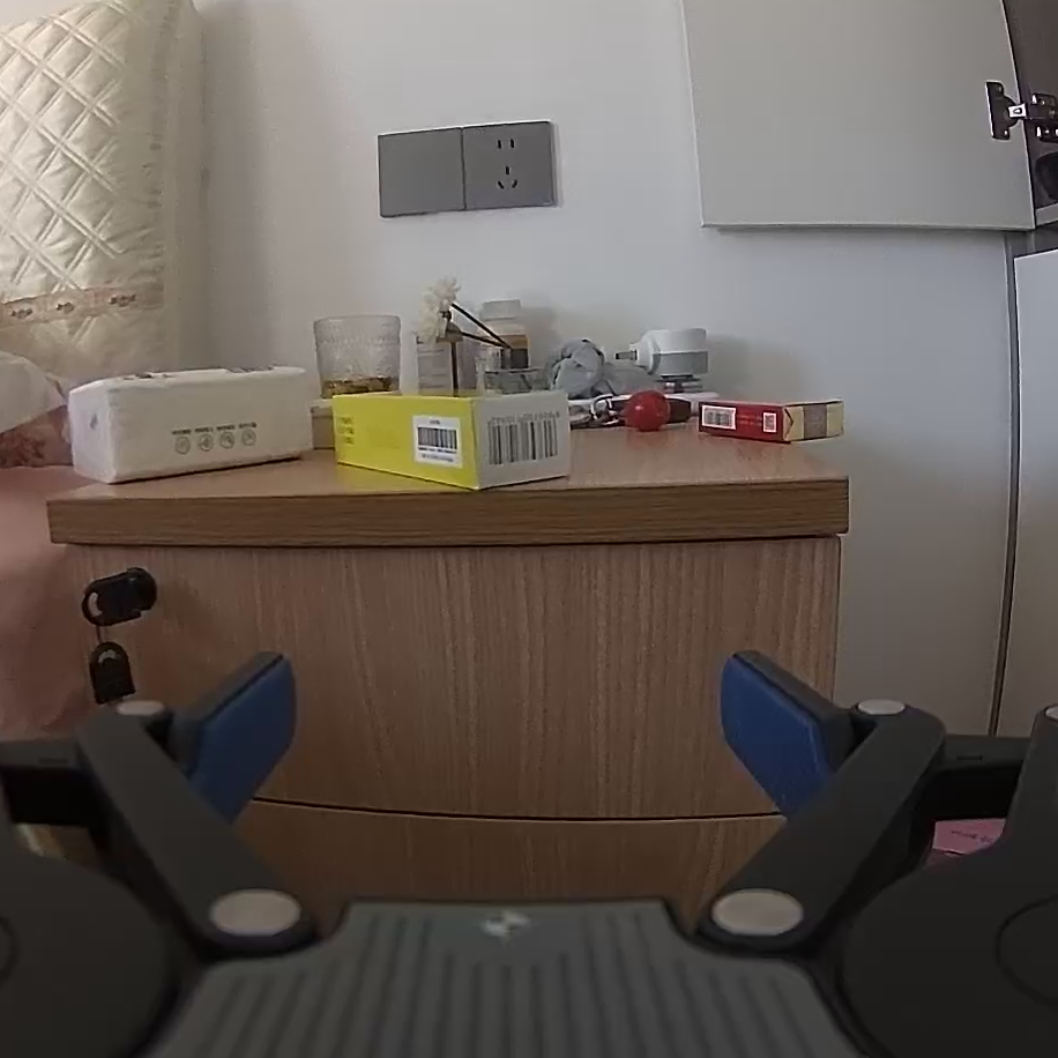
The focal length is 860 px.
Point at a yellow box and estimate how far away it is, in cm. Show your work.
Pixel: (504, 437)
Opposite edges: (451, 396), (452, 484)
Size in pixels = sqrt((452 - 451)**2 + (484 - 396)**2) = 88 px
Actual size ~ 3.9 cm
Depth = focal length * actual size / size in pixels = 860 * 3.9 / 88 = 38.1 cm
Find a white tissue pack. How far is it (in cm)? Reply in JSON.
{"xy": [144, 426], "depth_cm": 45.5}
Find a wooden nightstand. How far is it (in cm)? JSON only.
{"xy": [509, 661], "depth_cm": 39.3}
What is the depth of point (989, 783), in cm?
8.0
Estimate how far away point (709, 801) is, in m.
0.389
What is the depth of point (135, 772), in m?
0.077
